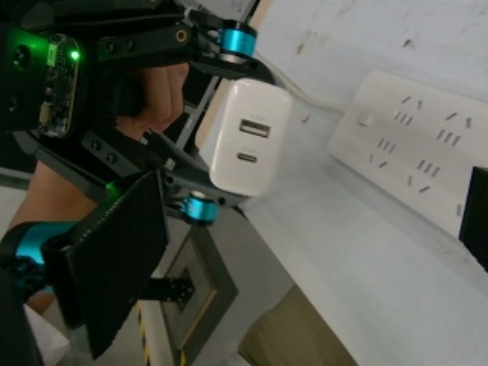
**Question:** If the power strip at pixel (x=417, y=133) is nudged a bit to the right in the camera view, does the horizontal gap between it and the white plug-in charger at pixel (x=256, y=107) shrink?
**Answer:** no

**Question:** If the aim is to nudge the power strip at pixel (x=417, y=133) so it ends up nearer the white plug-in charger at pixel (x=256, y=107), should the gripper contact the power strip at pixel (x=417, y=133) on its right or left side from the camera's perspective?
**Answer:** right

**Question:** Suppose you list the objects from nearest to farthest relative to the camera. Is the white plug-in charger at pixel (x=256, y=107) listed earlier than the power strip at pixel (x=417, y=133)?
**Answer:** yes

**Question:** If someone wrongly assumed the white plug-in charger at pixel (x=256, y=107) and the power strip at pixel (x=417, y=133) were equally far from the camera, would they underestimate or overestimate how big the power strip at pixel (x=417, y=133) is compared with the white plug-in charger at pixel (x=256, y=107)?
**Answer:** underestimate

